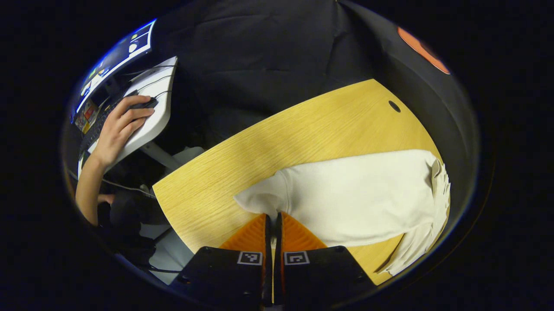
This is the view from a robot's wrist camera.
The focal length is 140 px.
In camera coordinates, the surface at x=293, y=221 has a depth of 12.1 centimetres.
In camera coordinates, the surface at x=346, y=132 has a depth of 21.1 centimetres.
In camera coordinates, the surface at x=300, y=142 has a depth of 18.9 centimetres.
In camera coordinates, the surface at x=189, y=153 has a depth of 81.2 centimetres.
